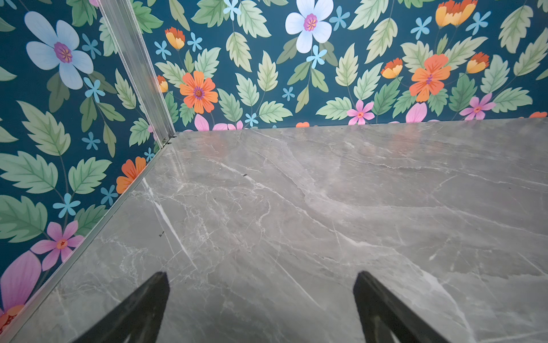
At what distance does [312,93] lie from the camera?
0.429 metres

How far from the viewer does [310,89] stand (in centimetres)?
42.4

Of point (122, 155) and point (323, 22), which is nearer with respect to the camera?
point (323, 22)

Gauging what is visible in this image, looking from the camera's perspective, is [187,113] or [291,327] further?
[187,113]

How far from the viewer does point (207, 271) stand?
0.660ft

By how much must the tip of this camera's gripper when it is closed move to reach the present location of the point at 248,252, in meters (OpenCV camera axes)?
(-0.015, 0.031, 0.119)

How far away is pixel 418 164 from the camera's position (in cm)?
30.4

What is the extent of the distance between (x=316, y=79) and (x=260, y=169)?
0.775 feet

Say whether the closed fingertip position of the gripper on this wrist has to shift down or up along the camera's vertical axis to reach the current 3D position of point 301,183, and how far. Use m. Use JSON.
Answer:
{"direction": "up", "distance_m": 0.037}

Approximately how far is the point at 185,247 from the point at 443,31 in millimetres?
552

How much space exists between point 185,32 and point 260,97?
0.187 m

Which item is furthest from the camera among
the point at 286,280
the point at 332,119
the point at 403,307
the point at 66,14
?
the point at 332,119

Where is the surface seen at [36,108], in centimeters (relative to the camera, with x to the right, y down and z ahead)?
(-30.2, -8.2, 25.5)

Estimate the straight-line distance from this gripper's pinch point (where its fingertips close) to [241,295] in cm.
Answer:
10.5

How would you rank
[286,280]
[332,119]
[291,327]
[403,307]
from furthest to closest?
[332,119] → [286,280] → [291,327] → [403,307]

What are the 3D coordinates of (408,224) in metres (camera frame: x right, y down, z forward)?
(0.171, 0.056, 0.224)

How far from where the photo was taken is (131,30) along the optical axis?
14.79 inches

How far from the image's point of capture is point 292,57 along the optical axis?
0.393 metres

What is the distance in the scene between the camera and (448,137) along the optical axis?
35.5cm

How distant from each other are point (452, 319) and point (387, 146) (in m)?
0.258

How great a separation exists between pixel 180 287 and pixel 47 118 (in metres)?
0.292

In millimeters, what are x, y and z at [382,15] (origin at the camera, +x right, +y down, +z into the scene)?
(218, -269, 347)

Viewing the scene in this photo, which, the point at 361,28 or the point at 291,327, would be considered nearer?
the point at 291,327

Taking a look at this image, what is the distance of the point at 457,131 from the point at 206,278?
50.2 cm

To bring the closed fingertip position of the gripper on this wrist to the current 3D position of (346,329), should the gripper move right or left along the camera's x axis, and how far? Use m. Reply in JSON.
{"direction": "right", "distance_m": 0.069}

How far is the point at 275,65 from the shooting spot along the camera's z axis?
403 millimetres

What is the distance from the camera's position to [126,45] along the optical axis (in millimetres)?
383
